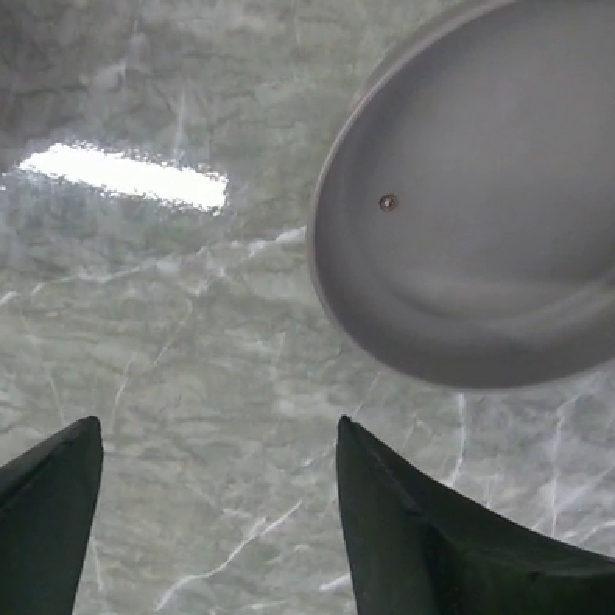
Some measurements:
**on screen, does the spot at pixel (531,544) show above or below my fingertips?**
below

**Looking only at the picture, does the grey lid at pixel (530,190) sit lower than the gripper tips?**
no

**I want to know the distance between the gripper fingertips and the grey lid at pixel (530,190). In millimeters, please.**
117 mm

